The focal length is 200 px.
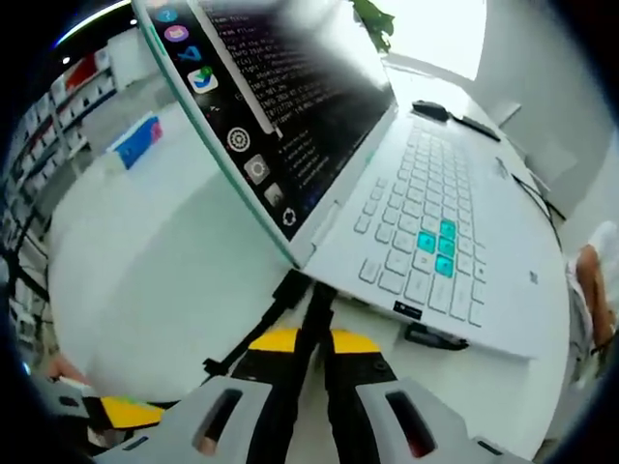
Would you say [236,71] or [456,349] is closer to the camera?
[236,71]

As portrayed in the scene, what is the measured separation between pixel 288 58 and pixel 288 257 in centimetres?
13.1

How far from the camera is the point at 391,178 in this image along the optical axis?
0.180m

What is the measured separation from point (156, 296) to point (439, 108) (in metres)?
0.586

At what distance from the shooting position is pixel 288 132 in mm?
106

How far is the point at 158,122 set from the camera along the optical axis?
0.991 feet

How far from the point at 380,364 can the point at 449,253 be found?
103 millimetres

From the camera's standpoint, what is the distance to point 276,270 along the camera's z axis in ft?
0.485

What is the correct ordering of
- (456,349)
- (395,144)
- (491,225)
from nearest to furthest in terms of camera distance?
(456,349) → (491,225) → (395,144)

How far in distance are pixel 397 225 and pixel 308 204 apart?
0.237 feet

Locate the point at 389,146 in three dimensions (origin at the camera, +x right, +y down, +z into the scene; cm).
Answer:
(8.8, -10.3, 21.6)

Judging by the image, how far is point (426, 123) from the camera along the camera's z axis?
0.281 metres

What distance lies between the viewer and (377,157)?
20.1 centimetres

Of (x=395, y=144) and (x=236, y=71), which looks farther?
(x=395, y=144)

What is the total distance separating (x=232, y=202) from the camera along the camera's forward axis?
19.0cm

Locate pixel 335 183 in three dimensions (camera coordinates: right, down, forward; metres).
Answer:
(0.014, -0.036, 0.143)

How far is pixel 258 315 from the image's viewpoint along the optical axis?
0.127 metres
